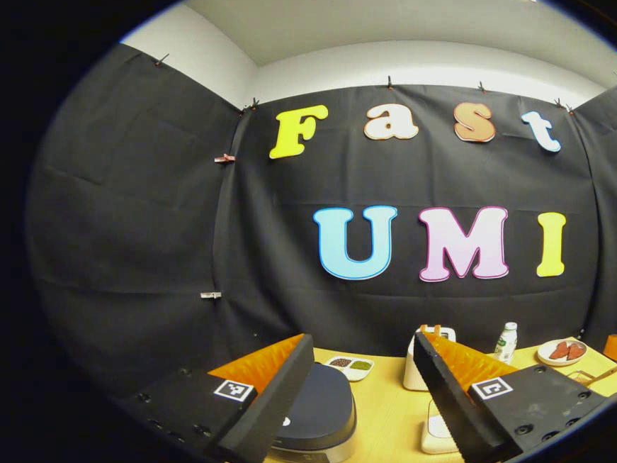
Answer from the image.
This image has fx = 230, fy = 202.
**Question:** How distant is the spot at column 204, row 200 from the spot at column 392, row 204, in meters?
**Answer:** ~0.868 m

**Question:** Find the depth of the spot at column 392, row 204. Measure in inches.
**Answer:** Depth: 32.6 in.

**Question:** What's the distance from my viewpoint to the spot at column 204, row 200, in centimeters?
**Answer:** I'd say 102.8 cm.

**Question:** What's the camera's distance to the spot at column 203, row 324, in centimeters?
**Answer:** Its depth is about 92.3 cm.

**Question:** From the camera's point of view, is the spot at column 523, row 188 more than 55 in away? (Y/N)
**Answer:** N

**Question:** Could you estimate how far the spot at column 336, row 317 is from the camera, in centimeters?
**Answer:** That's 86.1 cm.

